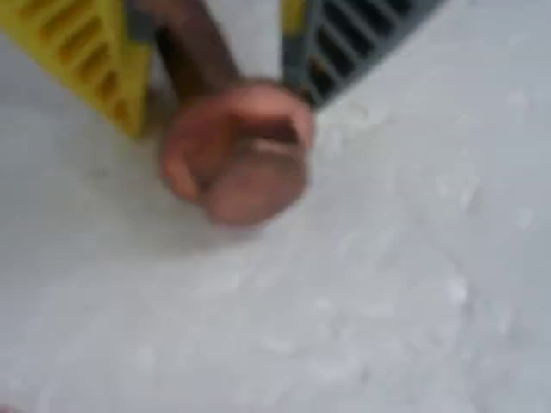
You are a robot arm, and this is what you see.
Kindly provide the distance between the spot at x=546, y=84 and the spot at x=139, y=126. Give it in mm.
124 millimeters.
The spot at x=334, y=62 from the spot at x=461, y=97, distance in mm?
59 millimeters.
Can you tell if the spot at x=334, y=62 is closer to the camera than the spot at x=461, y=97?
Yes.
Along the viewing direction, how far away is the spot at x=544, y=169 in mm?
124 millimeters.
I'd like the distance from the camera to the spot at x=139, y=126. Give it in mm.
110 millimeters.
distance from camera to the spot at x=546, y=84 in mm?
121 millimeters.
